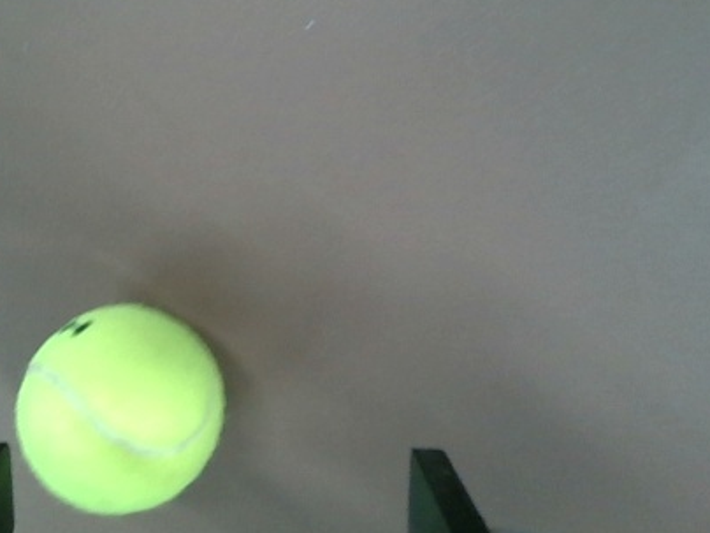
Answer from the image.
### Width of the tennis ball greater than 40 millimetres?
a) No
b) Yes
b) Yes

